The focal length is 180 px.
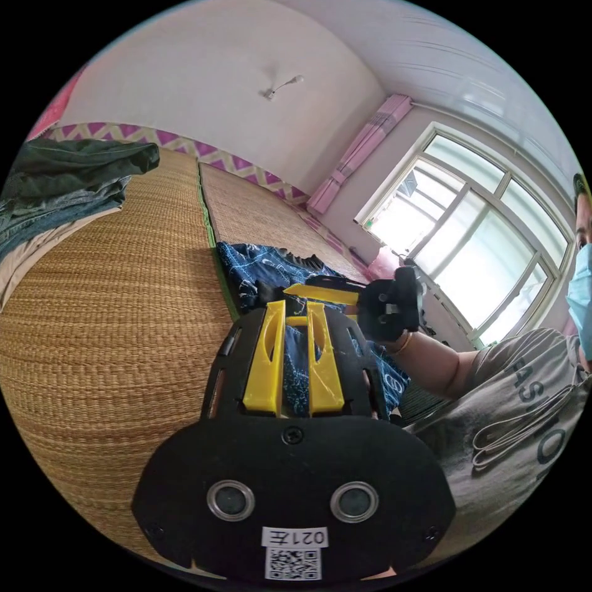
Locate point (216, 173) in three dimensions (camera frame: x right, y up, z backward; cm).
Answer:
(-76.6, 118.5, -136.1)

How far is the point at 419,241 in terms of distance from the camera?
1.710 meters

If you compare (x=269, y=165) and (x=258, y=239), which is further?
(x=269, y=165)

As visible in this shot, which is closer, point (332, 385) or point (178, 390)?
point (332, 385)

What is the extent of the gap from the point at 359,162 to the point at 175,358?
9.338 ft

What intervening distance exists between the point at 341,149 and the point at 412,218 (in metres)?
1.490

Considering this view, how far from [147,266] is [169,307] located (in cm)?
11.0

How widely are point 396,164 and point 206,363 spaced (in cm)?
270.7

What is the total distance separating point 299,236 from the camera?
1094mm

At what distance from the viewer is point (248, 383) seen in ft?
0.224

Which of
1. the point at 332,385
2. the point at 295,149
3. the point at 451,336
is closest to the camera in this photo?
the point at 332,385

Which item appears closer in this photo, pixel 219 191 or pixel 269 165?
pixel 219 191

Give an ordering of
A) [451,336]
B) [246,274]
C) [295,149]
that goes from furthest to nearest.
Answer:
[295,149] → [451,336] → [246,274]

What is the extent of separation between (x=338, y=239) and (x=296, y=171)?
1200 millimetres

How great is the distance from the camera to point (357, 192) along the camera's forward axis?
2099 millimetres

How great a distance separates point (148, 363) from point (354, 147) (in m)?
2.908

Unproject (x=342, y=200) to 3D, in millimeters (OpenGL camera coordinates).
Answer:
(656, 1367, -2272)

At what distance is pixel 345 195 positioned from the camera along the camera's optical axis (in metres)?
2.231

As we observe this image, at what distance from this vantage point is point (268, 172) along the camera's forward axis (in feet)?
6.667

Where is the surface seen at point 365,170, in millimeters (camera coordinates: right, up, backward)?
(949, 1736, -1976)

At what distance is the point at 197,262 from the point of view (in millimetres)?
376

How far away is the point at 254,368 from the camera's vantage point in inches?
2.96

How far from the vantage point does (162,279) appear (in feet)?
0.918
